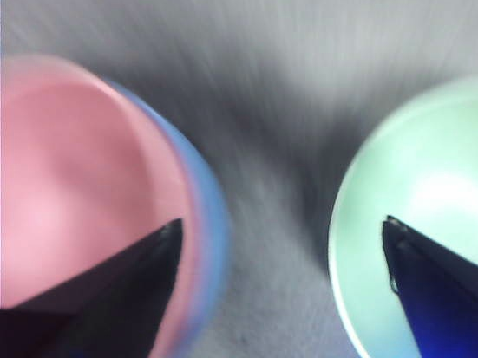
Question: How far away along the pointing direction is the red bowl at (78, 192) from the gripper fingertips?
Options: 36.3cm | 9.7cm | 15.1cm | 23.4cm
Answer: 9.7cm

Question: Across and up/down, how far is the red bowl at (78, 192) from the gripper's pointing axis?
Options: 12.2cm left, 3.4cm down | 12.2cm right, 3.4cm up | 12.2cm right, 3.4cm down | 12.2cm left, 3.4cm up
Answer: 12.2cm left, 3.4cm down

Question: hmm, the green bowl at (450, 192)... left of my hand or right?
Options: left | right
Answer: right

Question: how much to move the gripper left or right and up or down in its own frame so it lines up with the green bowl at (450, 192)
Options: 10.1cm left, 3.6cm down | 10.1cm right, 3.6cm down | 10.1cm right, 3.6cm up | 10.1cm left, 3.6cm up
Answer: 10.1cm right, 3.6cm down

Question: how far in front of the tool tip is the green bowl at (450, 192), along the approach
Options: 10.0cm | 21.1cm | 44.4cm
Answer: 10.0cm

